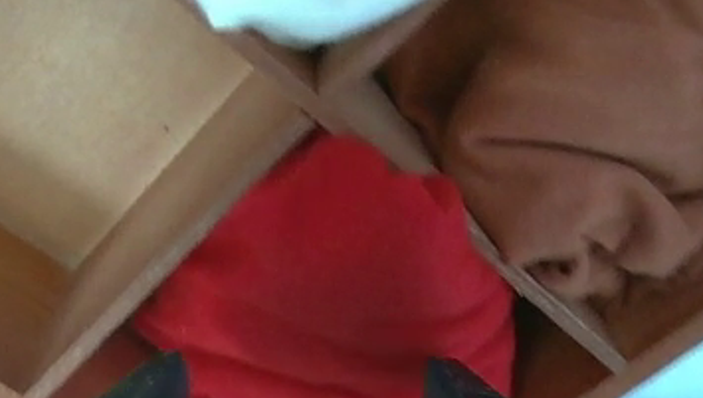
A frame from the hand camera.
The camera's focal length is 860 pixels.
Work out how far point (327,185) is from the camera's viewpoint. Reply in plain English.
Measured from the camera, point (327,185) is 5.7 in away.

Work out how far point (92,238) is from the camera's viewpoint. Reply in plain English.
Measured from the camera, point (92,238) is 8.0 in away.

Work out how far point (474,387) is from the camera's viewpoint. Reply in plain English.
Measured from the camera, point (474,387) is 4.7 in away.

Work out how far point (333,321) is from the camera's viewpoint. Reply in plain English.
Measured from the camera, point (333,321) is 6.0 in away.

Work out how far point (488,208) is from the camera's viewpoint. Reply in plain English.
Measured from the camera, point (488,208) is 6.3 in away.

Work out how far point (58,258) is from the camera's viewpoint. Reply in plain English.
Measured from the camera, point (58,258) is 8.1 in away.

